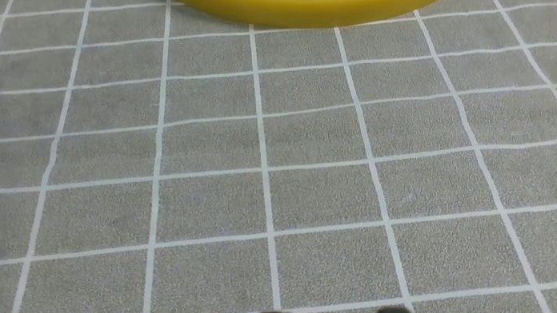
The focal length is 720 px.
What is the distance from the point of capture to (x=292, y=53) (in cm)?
35.3

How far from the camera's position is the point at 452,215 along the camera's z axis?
267 mm

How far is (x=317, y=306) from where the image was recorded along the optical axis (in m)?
0.240

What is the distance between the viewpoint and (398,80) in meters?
0.332

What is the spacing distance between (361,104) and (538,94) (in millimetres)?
78

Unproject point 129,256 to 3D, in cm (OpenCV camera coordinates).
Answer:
(-5.4, 3.6, 26.1)

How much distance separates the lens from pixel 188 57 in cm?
35.6

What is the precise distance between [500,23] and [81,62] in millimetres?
209

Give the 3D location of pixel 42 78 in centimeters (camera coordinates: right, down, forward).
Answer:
(-11.3, -3.7, 35.0)

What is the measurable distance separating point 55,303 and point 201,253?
0.171ft

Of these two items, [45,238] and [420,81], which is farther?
[420,81]

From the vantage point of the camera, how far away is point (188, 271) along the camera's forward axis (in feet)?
0.833

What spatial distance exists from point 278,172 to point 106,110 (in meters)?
0.090

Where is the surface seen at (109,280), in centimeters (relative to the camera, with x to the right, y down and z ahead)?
(-5.9, 4.4, 25.4)

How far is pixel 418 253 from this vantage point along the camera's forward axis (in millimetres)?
254

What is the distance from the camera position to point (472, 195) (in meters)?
0.275

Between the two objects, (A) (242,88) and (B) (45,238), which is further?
(A) (242,88)

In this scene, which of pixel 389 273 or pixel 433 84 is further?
pixel 433 84

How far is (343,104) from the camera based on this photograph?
321mm

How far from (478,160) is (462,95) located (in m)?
0.043
